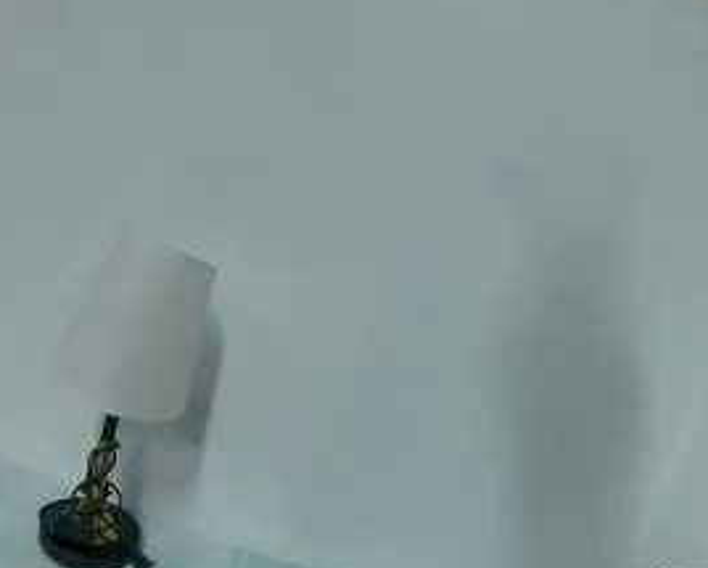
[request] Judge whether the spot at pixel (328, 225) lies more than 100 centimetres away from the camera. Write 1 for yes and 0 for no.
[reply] 0
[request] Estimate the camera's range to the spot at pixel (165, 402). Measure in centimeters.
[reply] ~43.1 centimetres
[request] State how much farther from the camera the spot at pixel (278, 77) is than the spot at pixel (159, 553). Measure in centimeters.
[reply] ~14.9 centimetres
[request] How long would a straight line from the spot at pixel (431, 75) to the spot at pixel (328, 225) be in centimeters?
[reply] ~29.0 centimetres
